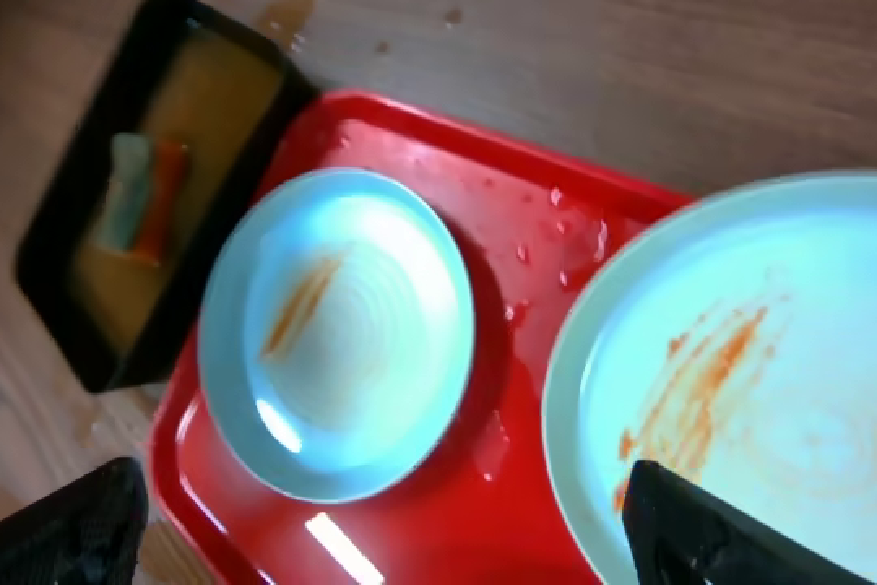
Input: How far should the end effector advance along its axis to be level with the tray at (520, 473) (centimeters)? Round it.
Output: 12 cm.
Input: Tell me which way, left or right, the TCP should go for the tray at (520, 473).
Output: Right.
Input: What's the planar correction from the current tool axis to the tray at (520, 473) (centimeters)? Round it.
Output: 6 cm to the right, then 11 cm down.
